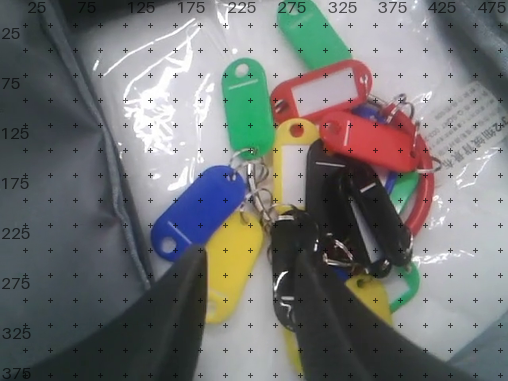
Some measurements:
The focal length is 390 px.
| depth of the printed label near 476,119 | 17.9 centimeters. |
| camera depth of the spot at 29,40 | 13.8 centimeters. |
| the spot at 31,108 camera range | 14.2 centimeters. |
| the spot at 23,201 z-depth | 14.4 centimeters. |
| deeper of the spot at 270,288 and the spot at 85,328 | The spot at 270,288. |
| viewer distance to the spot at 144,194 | 17.1 centimeters. |
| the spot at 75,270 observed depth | 13.4 centimeters. |
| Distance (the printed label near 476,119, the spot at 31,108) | 18.5 centimeters. |
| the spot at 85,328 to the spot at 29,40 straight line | 10.1 centimeters. |
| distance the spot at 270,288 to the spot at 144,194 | 6.9 centimeters. |
